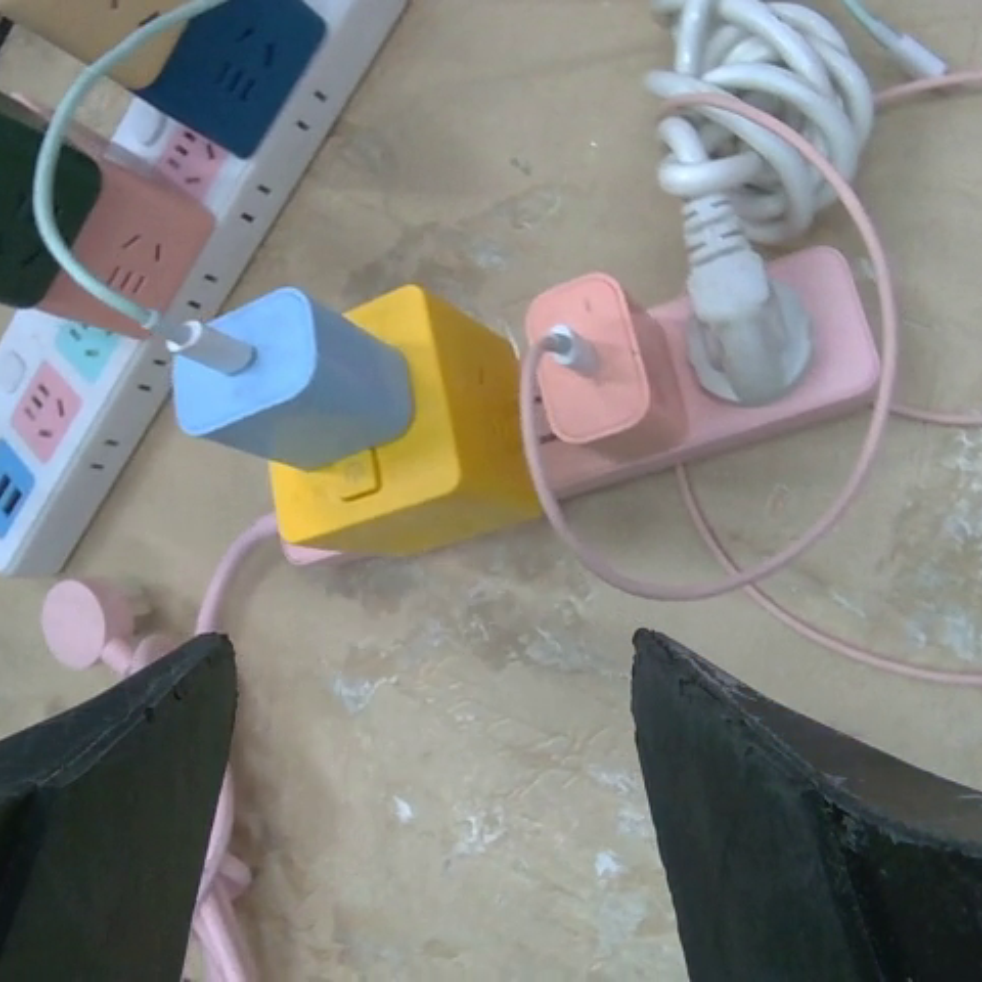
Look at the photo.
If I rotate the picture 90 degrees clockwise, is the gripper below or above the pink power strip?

above

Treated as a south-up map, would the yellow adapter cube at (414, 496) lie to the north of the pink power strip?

yes

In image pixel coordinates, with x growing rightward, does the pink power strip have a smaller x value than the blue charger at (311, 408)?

no

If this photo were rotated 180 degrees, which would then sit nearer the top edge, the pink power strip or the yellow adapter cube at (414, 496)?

the yellow adapter cube

